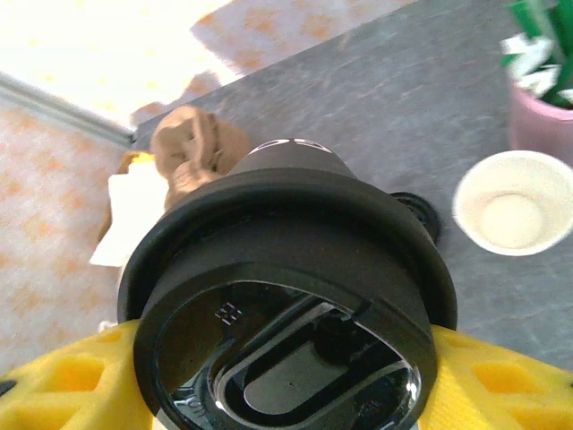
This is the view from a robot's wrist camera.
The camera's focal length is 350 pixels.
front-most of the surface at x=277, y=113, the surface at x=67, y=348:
the surface at x=67, y=348
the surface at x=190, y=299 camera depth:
3 inches
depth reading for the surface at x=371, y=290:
3 inches
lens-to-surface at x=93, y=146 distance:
33 inches
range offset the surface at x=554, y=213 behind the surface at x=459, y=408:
9 inches
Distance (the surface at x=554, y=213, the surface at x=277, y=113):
18 inches
